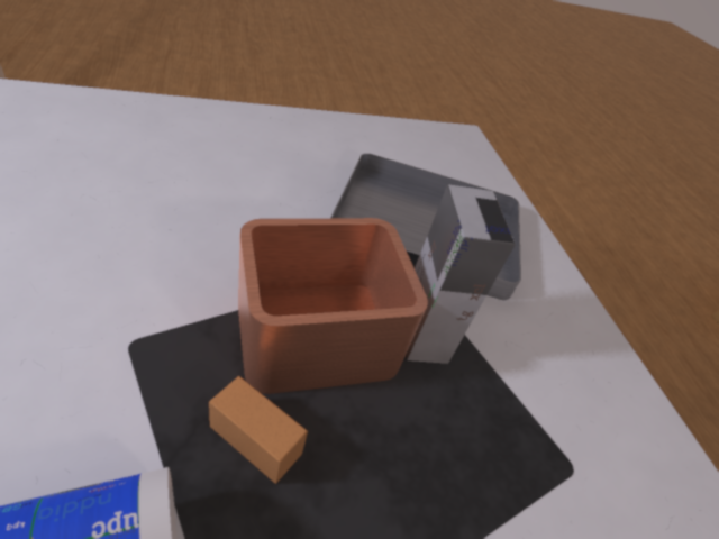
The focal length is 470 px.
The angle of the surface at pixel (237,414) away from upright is 89 degrees.
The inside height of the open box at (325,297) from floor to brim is 3.2 inches.
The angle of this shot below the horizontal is 43 degrees.
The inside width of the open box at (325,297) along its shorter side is 3.9 inches.
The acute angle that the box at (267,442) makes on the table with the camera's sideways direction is 35 degrees.
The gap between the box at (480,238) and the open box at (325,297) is 0.3 inches.
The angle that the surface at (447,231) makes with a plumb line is 0 degrees.
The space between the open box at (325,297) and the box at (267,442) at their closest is 0.6 inches.
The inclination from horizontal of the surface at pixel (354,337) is 90 degrees.
